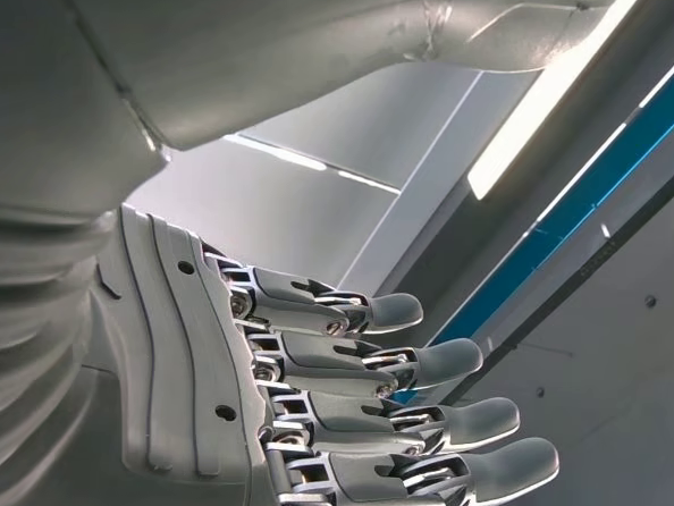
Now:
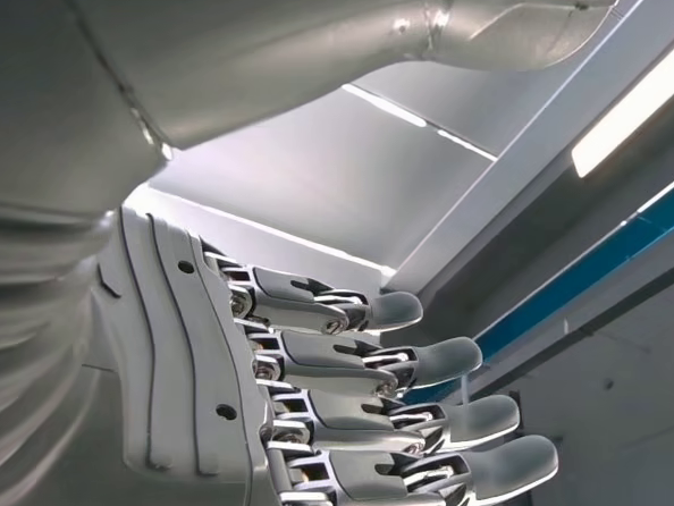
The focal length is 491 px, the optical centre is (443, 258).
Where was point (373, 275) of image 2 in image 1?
hidden
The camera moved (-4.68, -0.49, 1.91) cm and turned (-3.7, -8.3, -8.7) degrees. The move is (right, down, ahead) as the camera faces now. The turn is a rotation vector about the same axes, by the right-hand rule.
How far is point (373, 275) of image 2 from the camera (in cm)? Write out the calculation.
In image 1: hidden, so can't triangulate
Estimated depth ≈ 297.2 cm
